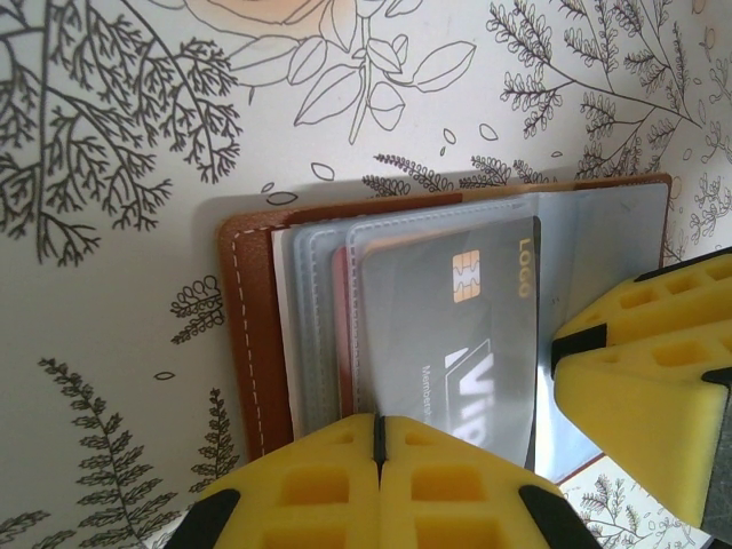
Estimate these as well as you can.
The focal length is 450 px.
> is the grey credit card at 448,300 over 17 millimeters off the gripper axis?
yes
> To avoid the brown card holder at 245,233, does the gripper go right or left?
right
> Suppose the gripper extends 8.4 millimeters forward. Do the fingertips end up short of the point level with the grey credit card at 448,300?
yes
